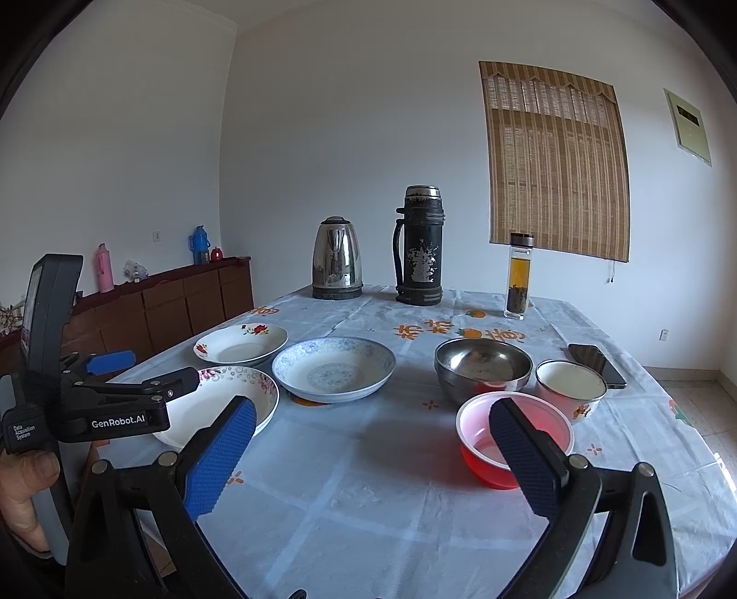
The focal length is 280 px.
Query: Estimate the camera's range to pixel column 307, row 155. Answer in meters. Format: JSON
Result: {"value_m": 2.074}
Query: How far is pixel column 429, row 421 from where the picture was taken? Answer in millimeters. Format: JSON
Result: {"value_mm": 313}
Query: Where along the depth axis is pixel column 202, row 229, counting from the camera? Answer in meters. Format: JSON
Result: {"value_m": 2.317}
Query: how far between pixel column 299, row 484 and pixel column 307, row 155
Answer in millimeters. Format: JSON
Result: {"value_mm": 2440}
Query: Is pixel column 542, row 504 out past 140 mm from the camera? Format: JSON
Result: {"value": false}
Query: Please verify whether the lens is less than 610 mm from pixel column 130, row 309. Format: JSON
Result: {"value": false}
